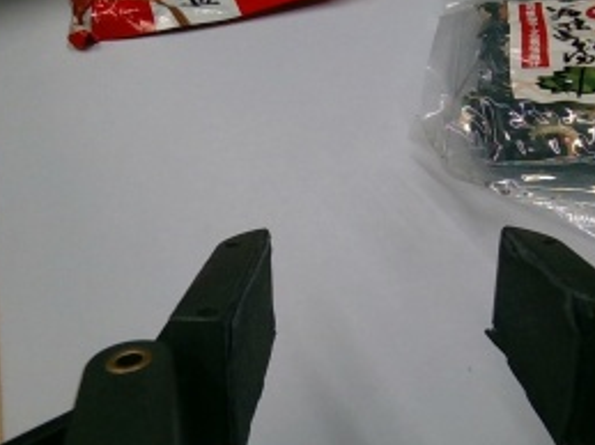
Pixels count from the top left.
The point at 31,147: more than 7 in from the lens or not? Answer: Yes.
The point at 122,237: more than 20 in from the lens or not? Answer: No.
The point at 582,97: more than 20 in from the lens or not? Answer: No.
